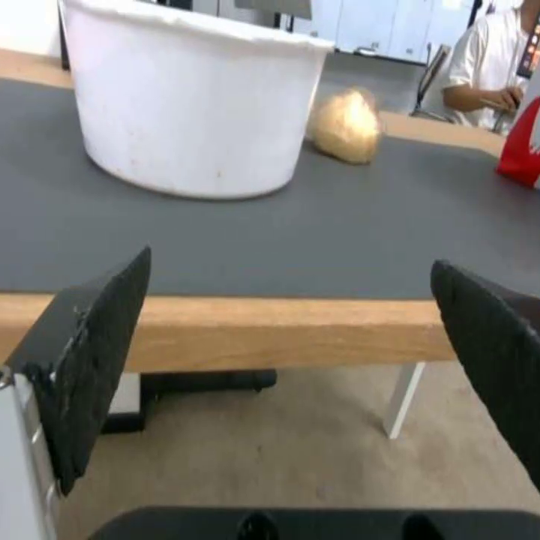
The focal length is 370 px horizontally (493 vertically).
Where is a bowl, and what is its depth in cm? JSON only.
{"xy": [194, 112], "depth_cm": 25.2}
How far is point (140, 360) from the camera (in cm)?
18.6
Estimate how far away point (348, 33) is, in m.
2.786
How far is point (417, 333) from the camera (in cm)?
22.6
